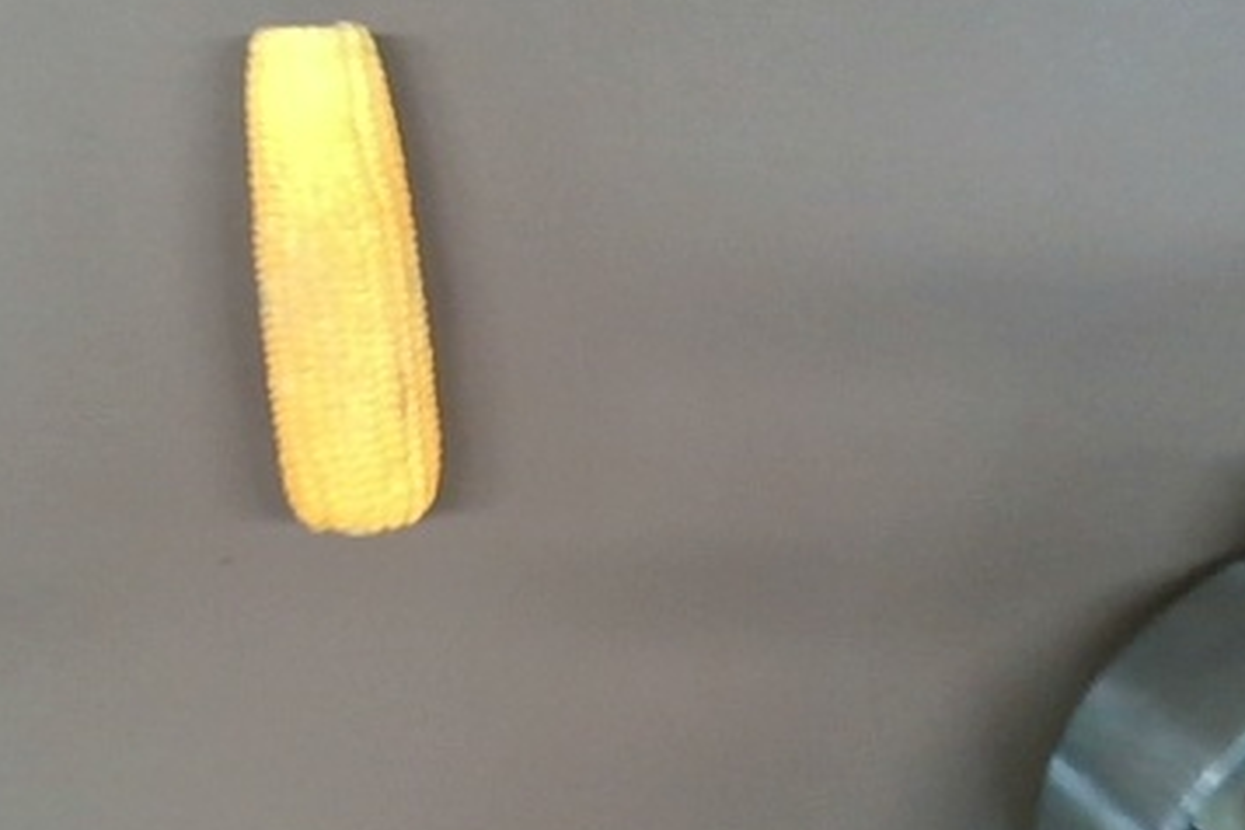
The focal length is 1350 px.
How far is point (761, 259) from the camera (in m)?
0.445
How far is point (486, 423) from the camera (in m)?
0.459
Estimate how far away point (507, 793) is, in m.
0.508
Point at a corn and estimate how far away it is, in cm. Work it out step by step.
Pixel: (336, 231)
Edges: (314, 31), (366, 530)
Apparent size = sqrt((366 - 314)^2 + (530 - 31)^2) = 502 px
Real size: about 14.9 cm
Distance = focal length * real size / apparent size = 1350 * 14.9 / 502 = 40.1 cm
